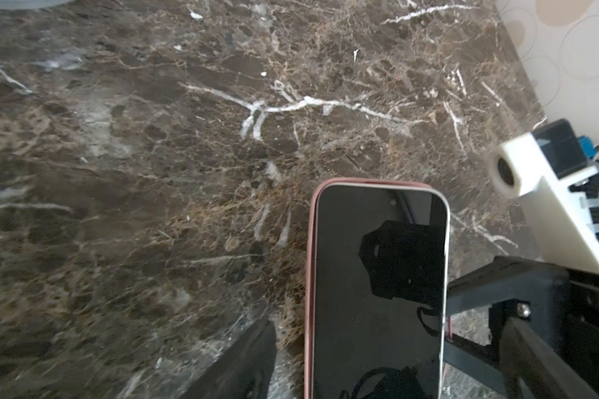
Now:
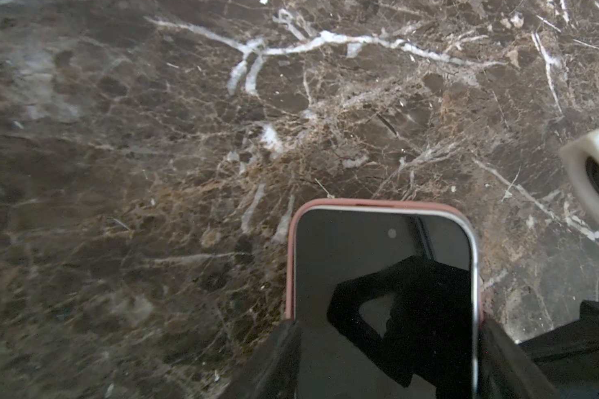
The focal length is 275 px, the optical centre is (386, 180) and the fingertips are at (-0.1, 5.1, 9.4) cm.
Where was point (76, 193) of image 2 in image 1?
[129, 211]
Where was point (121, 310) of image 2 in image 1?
[166, 300]
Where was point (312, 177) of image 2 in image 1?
[303, 199]
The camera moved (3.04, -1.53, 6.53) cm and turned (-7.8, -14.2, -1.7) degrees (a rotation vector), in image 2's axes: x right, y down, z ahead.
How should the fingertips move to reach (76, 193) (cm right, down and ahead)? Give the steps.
Match in image 1: (129, 211)
Lens distortion: small
Corrected for the turn = (129, 211) rotated by (7.8, 14.2, 1.7) degrees = (235, 166)
Shift in x = 235 - 76 = 159 px
Pixels from centre = 235 - 386 = -151 px
Depth = (focal length * move right - pixels from centre * move ahead) / shift = (275 * 3.04 - (-151) * 6.53) / 159 = (836 - (-986.03)) / 159 = 1822.03 / 159 = 11.5 cm
Right of the camera = (x - centre x) * depth / focal length = (76 - 386) * 11.5 / 275 = -13.0 cm
Down from the camera = (y - centre y) * depth / focal length = (193 - 180) * 11.5 / 275 = 0.5 cm
From the fingertips = (right, down, depth) - fingertips = (-13.0, 0.5, 11.5) - (-0.1, 5.1, 9.4) = (-12.9, -4.6, 2.1) cm
Between the fingers? no
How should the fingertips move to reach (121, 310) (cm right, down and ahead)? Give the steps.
Match in image 1: (166, 300)
Lens distortion: small
Corrected for the turn = (166, 300) rotated by (7.8, 14.2, 1.7) degrees = (265, 240)
Shift in x = 265 - 121 = 144 px
Pixels from centre = 265 - 386 = -121 px
Depth = (focal length * move right - pixels from centre * move ahead) / shift = (275 * 3.04 - (-121) * 6.53) / 144 = (836 - (-790.13)) / 144 = 1626.13 / 144 = 11.3 cm
Right of the camera ~ -11.0 cm
Down from the camera ~ 5.0 cm
From the fingertips = (right, down, depth) - fingertips = (-11.0, 5.0, 11.3) - (-0.1, 5.1, 9.4) = (-10.9, -0.1, 1.9) cm
Between the fingers? no
